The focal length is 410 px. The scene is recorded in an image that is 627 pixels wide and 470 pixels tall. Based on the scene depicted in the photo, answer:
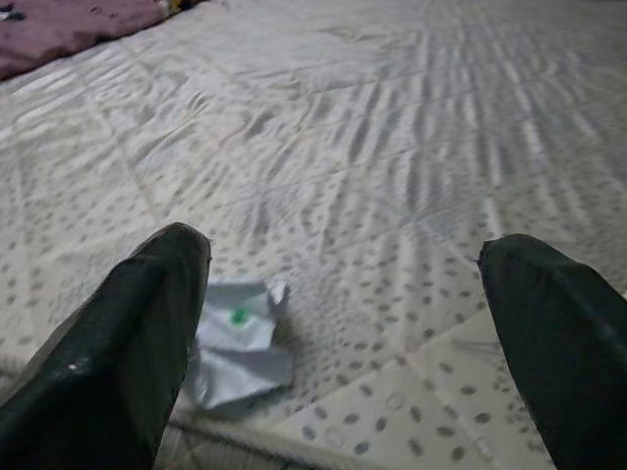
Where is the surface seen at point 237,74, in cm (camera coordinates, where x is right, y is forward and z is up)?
(-11.8, 63.6, 24.7)

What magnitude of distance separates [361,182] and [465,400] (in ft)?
0.750

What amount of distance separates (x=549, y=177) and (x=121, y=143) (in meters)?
0.466

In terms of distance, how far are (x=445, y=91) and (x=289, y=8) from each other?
55.3 cm

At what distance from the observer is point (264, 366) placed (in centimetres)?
23.4

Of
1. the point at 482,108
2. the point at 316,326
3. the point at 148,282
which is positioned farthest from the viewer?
the point at 482,108

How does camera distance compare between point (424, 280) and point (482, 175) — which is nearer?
point (424, 280)

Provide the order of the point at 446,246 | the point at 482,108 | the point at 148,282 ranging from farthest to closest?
the point at 482,108
the point at 446,246
the point at 148,282

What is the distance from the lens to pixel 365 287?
0.304m

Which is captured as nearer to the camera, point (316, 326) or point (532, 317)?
point (532, 317)

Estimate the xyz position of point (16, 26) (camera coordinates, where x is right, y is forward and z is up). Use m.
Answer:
(-0.521, 0.727, 0.366)

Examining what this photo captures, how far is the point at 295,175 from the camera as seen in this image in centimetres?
41.8

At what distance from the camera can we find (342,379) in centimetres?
24.9

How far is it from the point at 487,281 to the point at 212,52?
733mm

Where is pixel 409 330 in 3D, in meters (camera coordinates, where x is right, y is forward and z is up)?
(0.064, 0.276, -0.063)

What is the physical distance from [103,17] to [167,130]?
478 mm

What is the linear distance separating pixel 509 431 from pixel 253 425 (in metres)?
0.140

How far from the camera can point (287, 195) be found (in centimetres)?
39.0

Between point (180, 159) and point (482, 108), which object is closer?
point (180, 159)

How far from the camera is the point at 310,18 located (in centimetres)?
89.8

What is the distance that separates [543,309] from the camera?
0.077 meters

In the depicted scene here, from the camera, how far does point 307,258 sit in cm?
32.6

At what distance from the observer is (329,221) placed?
0.362 m
